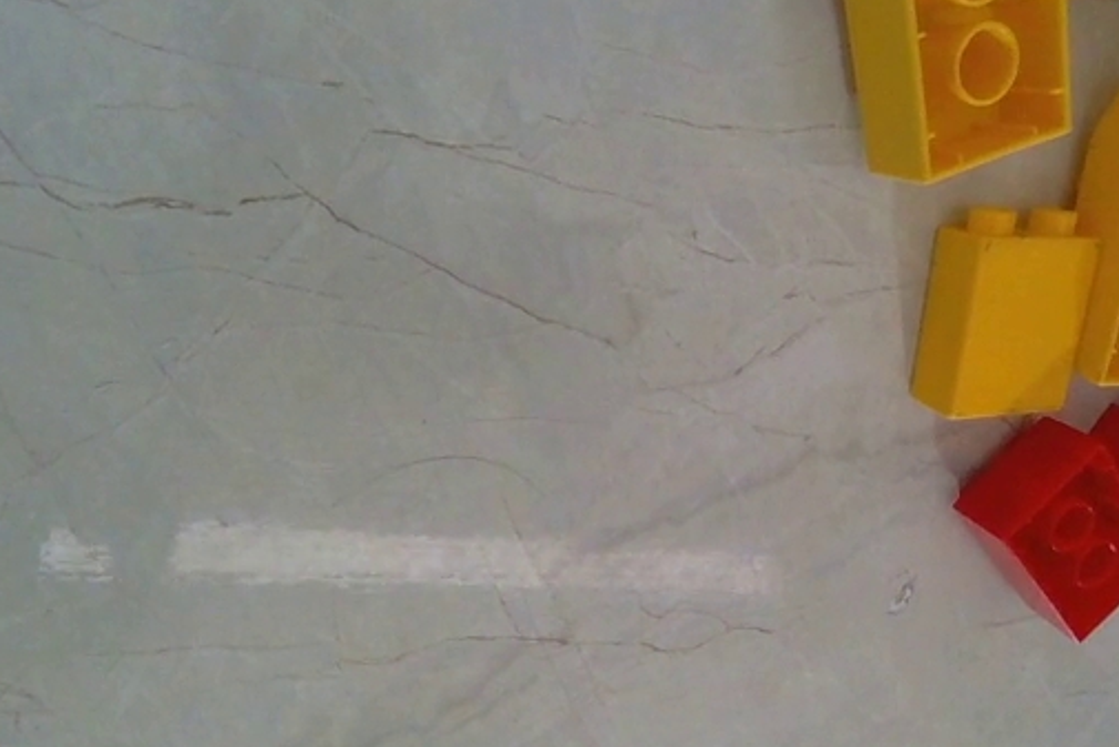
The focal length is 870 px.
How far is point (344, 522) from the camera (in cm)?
16.5
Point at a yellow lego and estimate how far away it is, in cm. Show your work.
Location: (958, 36)
Edges: (856, 69), (1069, 69)
Apparent size = 1069 - 856 = 213 px
True size ≈ 3.7 cm
Distance from the camera = focal length · true size / apparent size = 870 · 3.7 / 213 = 15.1 cm
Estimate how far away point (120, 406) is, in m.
0.143
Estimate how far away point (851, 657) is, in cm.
22.7
